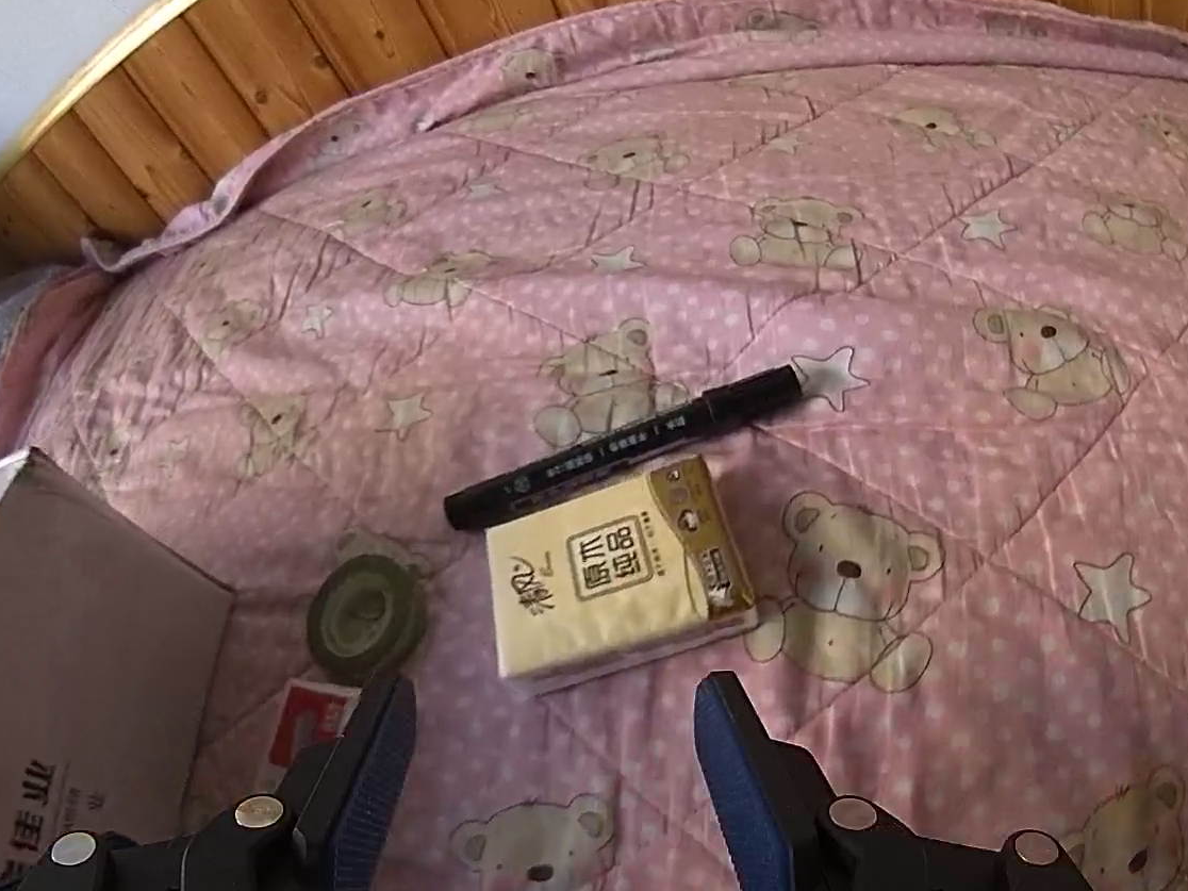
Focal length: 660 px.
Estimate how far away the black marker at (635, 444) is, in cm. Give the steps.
True size ≈ 13.5 cm
Opposite edges: (448, 520), (799, 379)
Apparent size = sqrt((799 - 448)^2 + (520 - 379)^2) = 378 px
Depth = focal length * true size / apparent size = 660 * 13.5 / 378 = 23.6 cm
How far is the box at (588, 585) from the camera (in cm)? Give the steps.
True size ≈ 7.2 cm
Opposite edges: (494, 617), (732, 537)
Apparent size = sqrt((732 - 494)^2 + (617 - 537)^2) = 251 px
Depth = focal length * true size / apparent size = 660 * 7.2 / 251 = 18.9 cm
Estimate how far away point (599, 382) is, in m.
0.253
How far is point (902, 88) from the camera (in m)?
0.296
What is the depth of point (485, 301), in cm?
29.9
